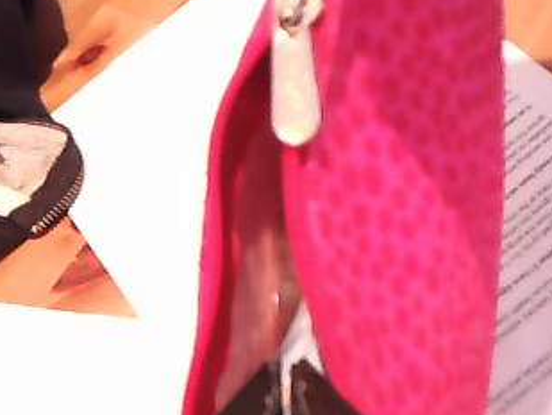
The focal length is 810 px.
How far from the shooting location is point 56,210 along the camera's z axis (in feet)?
1.30

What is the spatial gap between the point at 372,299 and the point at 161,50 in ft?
0.97

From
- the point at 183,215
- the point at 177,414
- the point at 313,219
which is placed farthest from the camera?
the point at 183,215

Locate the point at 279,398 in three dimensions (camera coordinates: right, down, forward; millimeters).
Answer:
(0, 27, 116)

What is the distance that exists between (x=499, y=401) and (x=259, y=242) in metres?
0.17

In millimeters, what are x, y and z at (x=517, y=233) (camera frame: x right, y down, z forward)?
(98, 11, 332)

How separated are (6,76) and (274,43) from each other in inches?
11.44

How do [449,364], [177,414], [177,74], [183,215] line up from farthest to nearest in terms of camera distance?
[177,74]
[183,215]
[177,414]
[449,364]

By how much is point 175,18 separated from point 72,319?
0.583 feet

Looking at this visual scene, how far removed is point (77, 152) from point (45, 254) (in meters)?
0.06

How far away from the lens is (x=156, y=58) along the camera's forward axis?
43.7 cm

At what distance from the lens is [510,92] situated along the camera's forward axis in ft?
1.20

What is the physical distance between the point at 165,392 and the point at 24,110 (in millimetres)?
172

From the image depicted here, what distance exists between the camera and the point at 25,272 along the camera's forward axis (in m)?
0.39

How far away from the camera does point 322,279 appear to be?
162 millimetres

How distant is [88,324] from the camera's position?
36.9cm

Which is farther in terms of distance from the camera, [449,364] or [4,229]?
[4,229]

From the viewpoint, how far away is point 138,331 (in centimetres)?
36.0

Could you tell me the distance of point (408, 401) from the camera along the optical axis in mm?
184

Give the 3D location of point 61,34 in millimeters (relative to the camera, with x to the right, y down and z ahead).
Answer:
(-123, -99, 464)

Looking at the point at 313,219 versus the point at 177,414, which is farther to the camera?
the point at 177,414

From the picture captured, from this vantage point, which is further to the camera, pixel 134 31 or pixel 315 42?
pixel 134 31

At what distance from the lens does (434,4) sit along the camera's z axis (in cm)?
19.9
